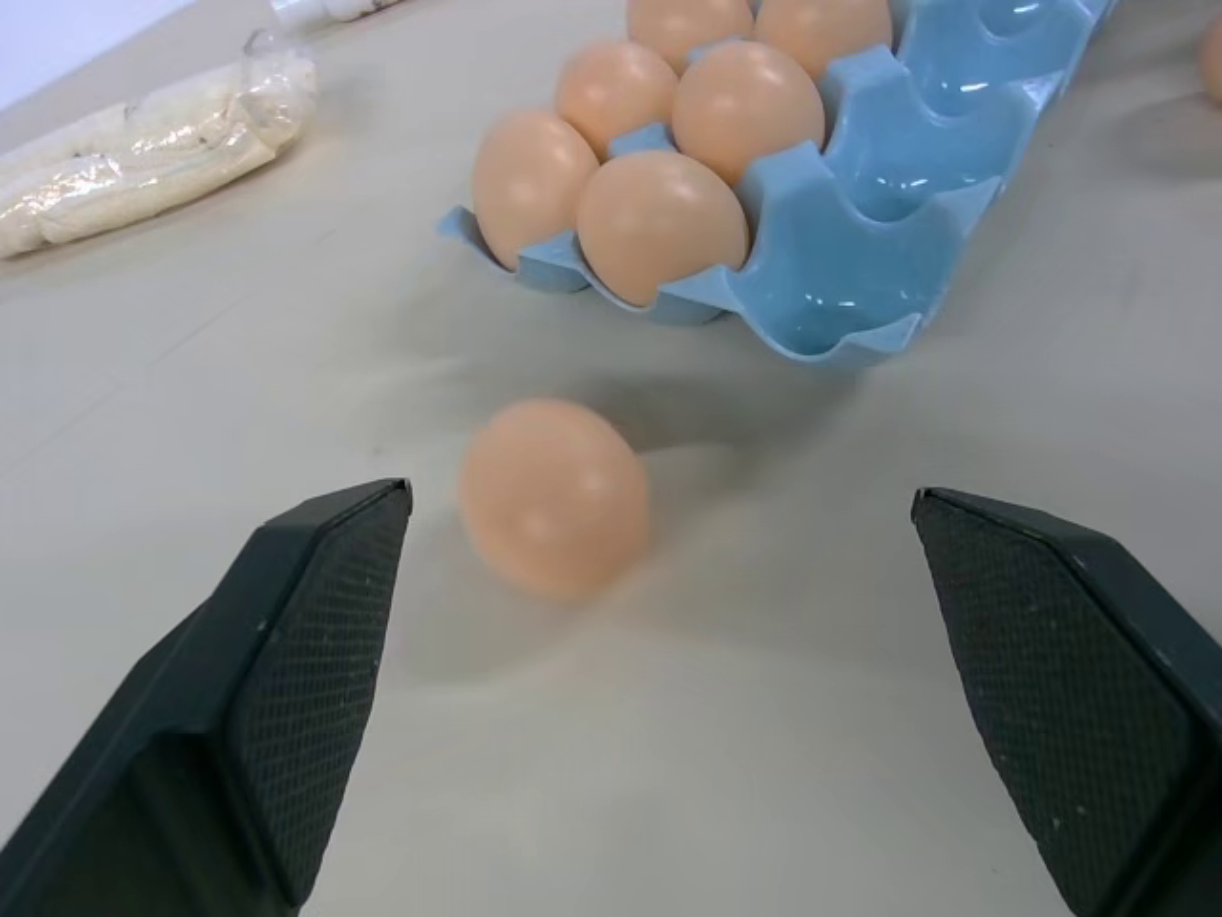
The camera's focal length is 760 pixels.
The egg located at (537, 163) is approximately 3.6 cm in width.
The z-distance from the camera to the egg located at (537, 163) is 19.8 cm.
